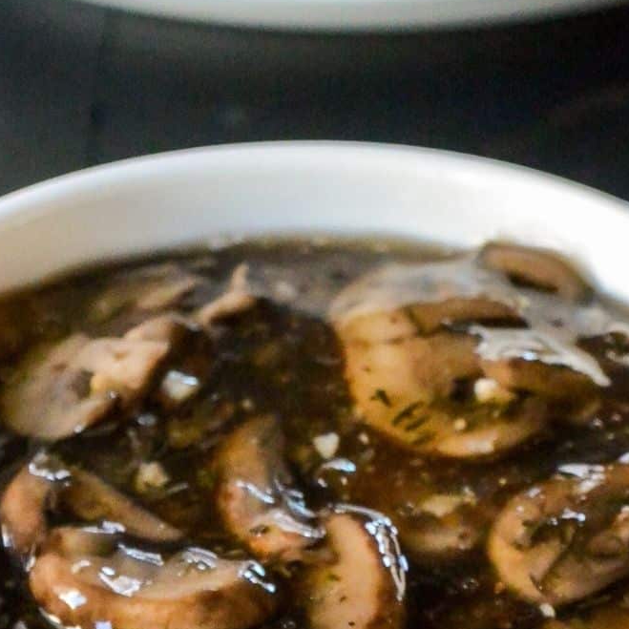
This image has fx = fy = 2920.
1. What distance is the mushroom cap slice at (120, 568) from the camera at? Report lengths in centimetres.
29.1 cm
